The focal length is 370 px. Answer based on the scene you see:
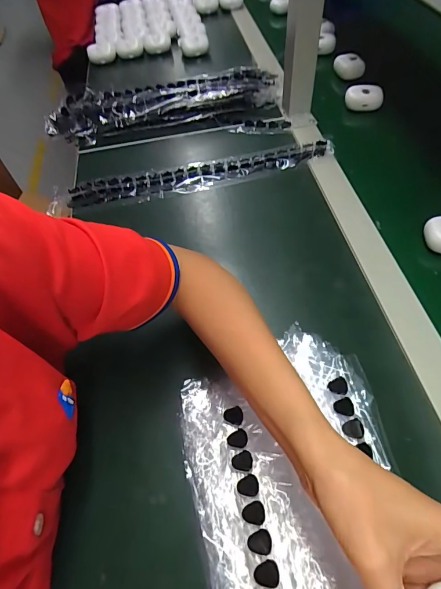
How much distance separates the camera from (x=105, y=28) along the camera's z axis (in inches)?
33.15

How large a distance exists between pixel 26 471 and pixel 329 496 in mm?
171

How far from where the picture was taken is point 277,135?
59.2 centimetres

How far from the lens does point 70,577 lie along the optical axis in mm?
282

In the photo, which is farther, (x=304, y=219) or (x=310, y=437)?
(x=304, y=219)

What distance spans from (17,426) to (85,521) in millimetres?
144

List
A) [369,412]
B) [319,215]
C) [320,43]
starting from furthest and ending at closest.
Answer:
1. [320,43]
2. [319,215]
3. [369,412]

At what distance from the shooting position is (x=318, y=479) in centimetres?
19.9

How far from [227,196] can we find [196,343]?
0.773 ft

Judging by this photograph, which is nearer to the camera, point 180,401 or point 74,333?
point 74,333

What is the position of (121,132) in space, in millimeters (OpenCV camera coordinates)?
(-165, -270, 616)

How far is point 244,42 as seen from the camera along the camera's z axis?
0.847 meters

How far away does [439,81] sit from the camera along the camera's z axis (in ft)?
2.532

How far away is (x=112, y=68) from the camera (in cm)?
84.2

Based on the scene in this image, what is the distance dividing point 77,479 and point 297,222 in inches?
14.83

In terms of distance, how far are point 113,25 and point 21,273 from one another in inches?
35.74

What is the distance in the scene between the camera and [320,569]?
261mm

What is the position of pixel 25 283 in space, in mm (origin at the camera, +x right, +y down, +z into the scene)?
(-118, -7, 224)

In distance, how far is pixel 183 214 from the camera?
50.6cm

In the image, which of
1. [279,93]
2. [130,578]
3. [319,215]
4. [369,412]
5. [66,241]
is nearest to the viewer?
[66,241]

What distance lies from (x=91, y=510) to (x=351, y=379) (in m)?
0.250

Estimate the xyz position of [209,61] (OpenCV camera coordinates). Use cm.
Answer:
(-2.4, -48.5, 76.8)
